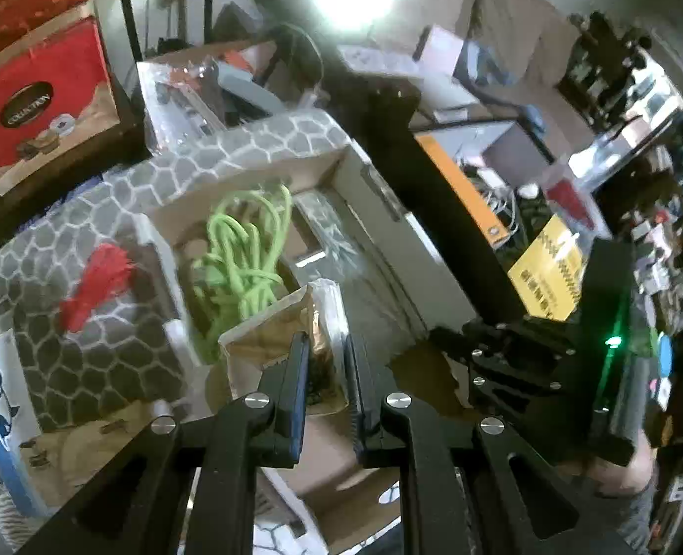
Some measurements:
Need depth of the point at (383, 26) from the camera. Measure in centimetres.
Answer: 61.4 cm
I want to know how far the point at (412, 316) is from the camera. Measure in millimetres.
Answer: 246 mm
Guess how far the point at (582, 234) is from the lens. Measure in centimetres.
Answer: 33.7 cm
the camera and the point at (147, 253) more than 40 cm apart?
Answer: No
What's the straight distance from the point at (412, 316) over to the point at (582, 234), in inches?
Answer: 12.5 in
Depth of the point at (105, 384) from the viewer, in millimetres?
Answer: 172 mm
